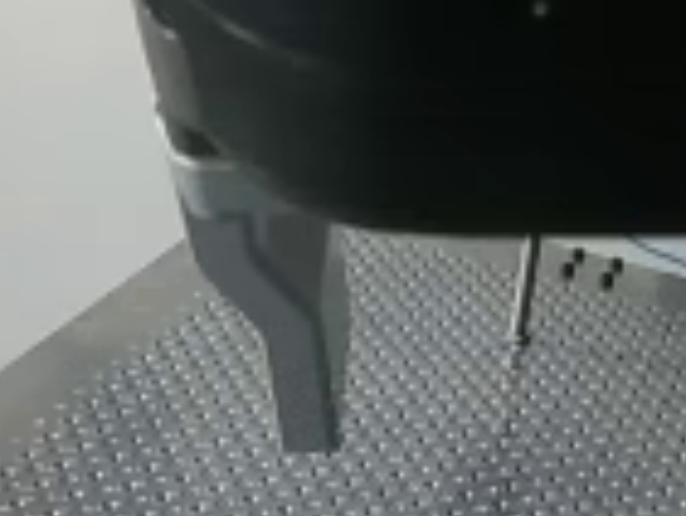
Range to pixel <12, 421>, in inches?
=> It's about 32.5 inches away.
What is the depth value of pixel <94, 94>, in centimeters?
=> The camera is 179.7 centimeters from pixel <94, 94>.
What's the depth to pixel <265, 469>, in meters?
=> It's about 0.802 meters away.
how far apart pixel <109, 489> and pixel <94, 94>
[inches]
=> Around 42.5 inches.
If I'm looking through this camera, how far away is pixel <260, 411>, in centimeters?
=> It's about 85.5 centimeters away.
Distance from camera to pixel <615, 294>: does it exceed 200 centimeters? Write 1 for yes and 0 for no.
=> 0
